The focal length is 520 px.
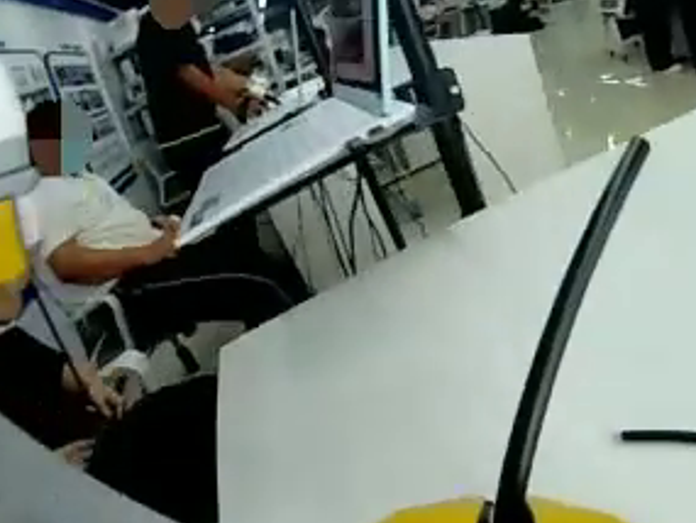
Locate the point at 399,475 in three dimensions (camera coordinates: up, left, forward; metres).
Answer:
(-0.135, -0.026, 0.307)

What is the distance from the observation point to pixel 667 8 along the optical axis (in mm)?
2818

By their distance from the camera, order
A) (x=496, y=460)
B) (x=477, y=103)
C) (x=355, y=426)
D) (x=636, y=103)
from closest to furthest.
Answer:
(x=496, y=460)
(x=355, y=426)
(x=477, y=103)
(x=636, y=103)

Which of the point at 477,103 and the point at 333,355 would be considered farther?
the point at 477,103

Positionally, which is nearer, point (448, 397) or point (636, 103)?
point (448, 397)

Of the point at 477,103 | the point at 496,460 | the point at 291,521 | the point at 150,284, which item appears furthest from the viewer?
the point at 477,103

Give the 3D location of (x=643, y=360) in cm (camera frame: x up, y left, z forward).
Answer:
(-6.5, -18.4, 28.3)

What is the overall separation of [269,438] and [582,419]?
0.245m

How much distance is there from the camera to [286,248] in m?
1.906

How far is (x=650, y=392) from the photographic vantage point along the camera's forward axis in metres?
0.259

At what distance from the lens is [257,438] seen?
40.7 cm

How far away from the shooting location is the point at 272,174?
1.688ft

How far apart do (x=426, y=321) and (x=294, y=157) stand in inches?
8.78

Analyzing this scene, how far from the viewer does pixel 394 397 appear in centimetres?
37.3

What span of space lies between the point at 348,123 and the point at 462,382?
0.316 m

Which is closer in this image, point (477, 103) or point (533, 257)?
point (533, 257)

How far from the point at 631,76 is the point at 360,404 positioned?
3.757 m

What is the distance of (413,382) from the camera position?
0.377m

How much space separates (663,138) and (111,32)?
4617 mm

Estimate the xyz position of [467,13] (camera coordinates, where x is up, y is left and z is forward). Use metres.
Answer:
(2.652, -1.120, 4.940)

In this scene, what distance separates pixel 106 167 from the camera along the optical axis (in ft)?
11.459

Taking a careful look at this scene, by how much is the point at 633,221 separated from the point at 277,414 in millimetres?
362

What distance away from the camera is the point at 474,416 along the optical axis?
0.319m
